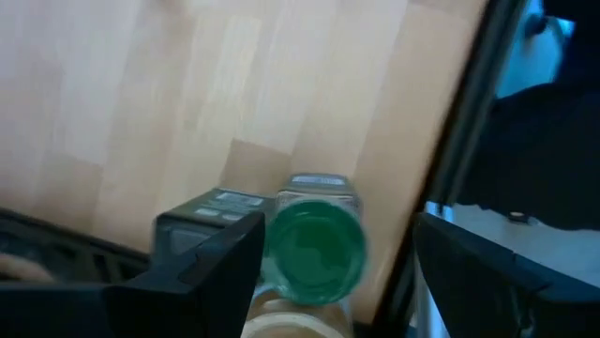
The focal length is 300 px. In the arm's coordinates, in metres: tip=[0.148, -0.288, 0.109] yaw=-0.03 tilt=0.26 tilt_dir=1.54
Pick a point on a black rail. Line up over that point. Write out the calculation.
Black rail: at (469, 122)
Where the gripper would land: (317, 183)
Gap right in the image ≈ 0.109 m
Gap up in the image ≈ 0.044 m
Image right, in the arm's axes = (cos(yaw), sin(yaw)) = (cos(-0.03), sin(-0.03)) = (1.000, -0.030)
Image up, in the arm's axes = (-sin(yaw), cos(yaw)) = (0.030, 1.000)
Move = gap right × image right + gap up × image up = 0.109 × (1.000, -0.030) + 0.044 × (0.030, 1.000) = (0.110, 0.041) m
New position = tip + move = (0.148, -0.288) + (0.110, 0.041) = (0.258, -0.247) m
Distance to move = √(0.110² + 0.041²) = 0.117 m
Already lined up (within 0.02 m)? 0.117 ≥ 0.02, so no
